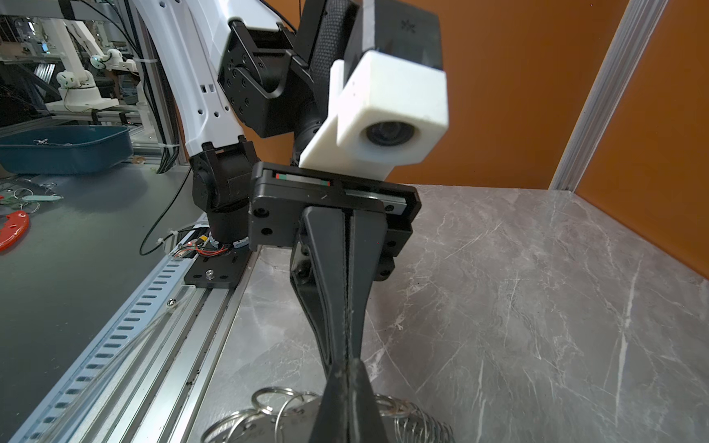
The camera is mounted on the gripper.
From the camera's viewpoint, the closer of the surface at column 105, row 438 and the surface at column 438, row 35 is the surface at column 438, row 35.
The camera depth at the surface at column 203, row 306 is 13 inches.
The range from the camera to the surface at column 619, row 439 is 10 inches.
The surface at column 365, row 128 has a depth from the camera of 4 inches.
Comparing how far the surface at column 285, row 84 and the surface at column 448, row 191 are from the camera, the nearer is the surface at column 285, row 84.
